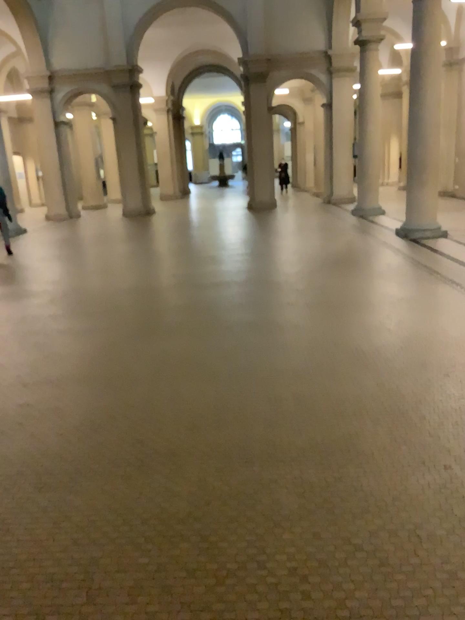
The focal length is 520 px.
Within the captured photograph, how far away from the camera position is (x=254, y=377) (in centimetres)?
380

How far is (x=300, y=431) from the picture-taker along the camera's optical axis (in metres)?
3.02

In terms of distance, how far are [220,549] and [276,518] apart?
30 centimetres

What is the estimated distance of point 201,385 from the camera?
12.2ft

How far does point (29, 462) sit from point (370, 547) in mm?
1840

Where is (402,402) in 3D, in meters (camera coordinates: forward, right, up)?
(3.29, 1.08, -0.63)

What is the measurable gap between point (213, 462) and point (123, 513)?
56 centimetres

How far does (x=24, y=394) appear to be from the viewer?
3725 mm

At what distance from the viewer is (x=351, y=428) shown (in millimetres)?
3010

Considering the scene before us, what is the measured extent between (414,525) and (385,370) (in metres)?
1.69

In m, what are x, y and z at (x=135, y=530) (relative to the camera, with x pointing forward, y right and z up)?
(2.25, -0.41, -0.98)

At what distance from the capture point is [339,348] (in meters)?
4.25

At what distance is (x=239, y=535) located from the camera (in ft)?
7.17

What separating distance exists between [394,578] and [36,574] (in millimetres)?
1379

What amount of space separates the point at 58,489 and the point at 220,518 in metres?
0.87

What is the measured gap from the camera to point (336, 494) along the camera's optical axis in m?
2.42

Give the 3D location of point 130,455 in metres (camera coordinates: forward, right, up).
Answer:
(2.86, -0.55, -0.84)

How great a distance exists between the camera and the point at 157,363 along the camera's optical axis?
4.16 meters
